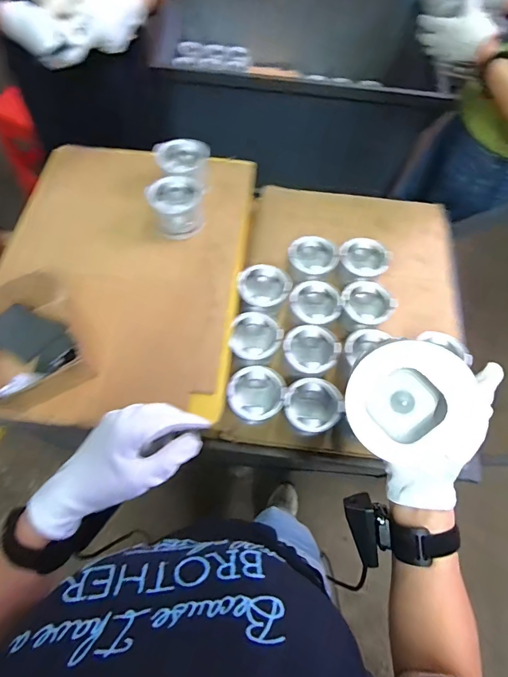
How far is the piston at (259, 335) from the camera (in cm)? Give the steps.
Edges: (254, 311), (254, 365)
Physical span ≈ 11.1 cm
Apparent span = 365 - 311 = 54 px
Focal length ≈ 380 px
Distance from the camera = focal length · physical span / apparent span = 380 · 11.1 / 54 = 78.1 cm
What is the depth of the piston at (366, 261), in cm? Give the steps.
Edges: (338, 262), (389, 262)
Physical span ≈ 11.7 cm
Apparent span = 389 - 338 = 51 px
Distance from the camera = focal length · physical span / apparent span = 380 · 11.7 / 51 = 87.2 cm
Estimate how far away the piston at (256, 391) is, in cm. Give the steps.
Edges: (226, 393), (285, 393)
Physical span ≈ 11.5 cm
Apparent span = 285 - 226 = 59 px
Distance from the camera = focal length · physical span / apparent span = 380 · 11.5 / 59 = 74.1 cm
